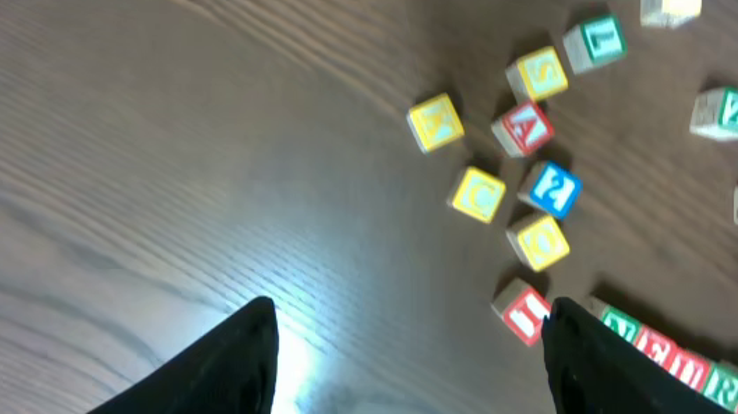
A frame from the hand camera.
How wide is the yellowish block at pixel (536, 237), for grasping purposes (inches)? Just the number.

1.3

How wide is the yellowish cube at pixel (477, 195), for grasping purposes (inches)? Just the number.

1.3

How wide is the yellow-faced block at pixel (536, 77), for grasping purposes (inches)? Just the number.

1.5

